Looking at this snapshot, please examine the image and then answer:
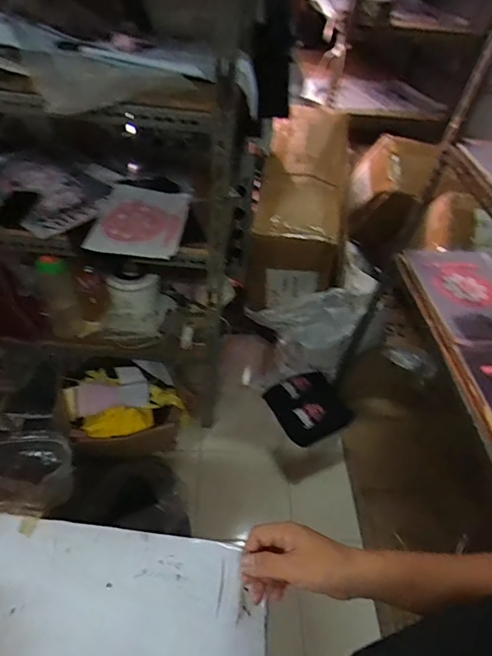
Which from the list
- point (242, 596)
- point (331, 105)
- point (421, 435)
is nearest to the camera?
point (242, 596)

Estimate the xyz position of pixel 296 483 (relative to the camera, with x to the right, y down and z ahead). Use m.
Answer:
(0.175, 0.544, 1.533)

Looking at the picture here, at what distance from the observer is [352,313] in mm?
1444

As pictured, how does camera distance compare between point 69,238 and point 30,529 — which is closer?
point 30,529

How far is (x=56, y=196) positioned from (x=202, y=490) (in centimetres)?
106.9

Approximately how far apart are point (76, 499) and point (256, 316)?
0.87 meters

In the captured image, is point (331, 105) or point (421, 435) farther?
point (331, 105)

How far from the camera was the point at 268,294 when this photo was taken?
1474 millimetres

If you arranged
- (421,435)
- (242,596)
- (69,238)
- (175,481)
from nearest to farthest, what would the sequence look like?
(242,596) → (69,238) → (175,481) → (421,435)

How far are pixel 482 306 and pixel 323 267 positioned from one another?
0.46 metres

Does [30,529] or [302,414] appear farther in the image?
[302,414]

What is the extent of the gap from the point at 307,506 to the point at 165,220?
106.0 cm

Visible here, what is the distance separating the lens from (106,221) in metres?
1.11

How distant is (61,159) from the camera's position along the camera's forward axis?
4.973ft

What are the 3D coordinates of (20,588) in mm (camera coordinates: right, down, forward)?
(-252, 292, 490)

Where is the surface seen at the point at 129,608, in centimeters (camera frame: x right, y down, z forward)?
(-13.0, 31.2, 48.8)

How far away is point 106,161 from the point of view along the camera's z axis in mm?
1493

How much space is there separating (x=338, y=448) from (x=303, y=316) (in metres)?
0.49

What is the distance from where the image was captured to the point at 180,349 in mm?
1373

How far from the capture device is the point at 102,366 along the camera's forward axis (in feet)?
5.20

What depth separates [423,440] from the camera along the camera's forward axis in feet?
5.06

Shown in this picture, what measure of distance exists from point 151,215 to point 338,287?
627 millimetres

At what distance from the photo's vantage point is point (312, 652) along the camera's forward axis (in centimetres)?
110.4
